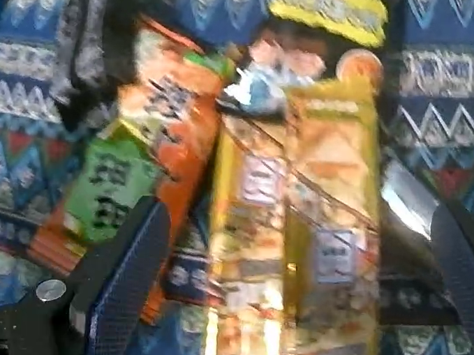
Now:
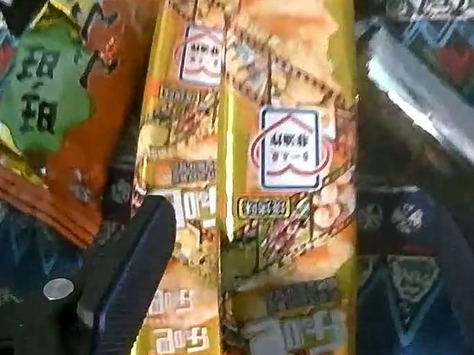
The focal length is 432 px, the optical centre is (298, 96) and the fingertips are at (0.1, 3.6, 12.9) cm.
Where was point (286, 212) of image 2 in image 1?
[331, 299]
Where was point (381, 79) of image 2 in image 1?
[391, 198]
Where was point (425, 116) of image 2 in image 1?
[421, 223]
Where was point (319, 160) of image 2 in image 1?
[354, 265]
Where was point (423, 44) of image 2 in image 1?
[423, 167]
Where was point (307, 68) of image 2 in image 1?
[346, 201]
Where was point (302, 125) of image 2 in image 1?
[343, 241]
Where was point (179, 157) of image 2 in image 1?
[244, 258]
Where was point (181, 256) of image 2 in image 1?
[244, 330]
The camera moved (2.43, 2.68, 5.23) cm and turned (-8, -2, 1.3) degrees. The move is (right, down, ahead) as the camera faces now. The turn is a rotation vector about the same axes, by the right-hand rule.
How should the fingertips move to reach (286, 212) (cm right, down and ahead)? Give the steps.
Match in image 1: (331, 299)
Lens distortion: noticeable, but triangulation still works here
With the camera's turn undone = (331, 299) rotated by (8, 2, -1.3) degrees = (348, 229)
Shift in x = 348 - 286 = 62 px
Pixels from centre = 348 - 298 = 50 px
Depth = (focal length * move right - pixels from centre * move ahead) / shift = (432 * 2.43 - 50 * 5.23) / 62 = (1049.76 - 261.5) / 62 = 788.26 / 62 = 12.7 cm
Right of the camera = (x - centre x) * depth / focal length = (286 - 298) * 12.7 / 432 = -0.4 cm
Down from the camera = (y - centre y) * depth / focal length = (212 - 96) * 12.7 / 432 = 3.4 cm
From the fingertips = (right, down, depth) - fingertips = (-0.4, 3.4, 12.7) - (0.1, 3.6, 12.9) = (-0.5, -0.2, -0.2) cm
Would closing now pinch that exact spot? yes
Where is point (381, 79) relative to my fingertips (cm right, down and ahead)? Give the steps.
Match in image 1: (391, 198)
Lens distortion: too large to triangulate
Depth by eye ≈ 15.1 cm
Right of the camera = (x - centre x) * depth / focal length = (381 - 298) * 15.1 / 432 = 2.9 cm
Down from the camera = (y - centre y) * depth / focal length = (79 - 96) * 15.1 / 432 = -0.6 cm
From the fingertips = (right, down, depth) - fingertips = (2.9, -0.6, 15.1) - (0.1, 3.6, 12.9) = (2.8, -4.2, 2.2) cm
Would closing now pinch that exact spot? no
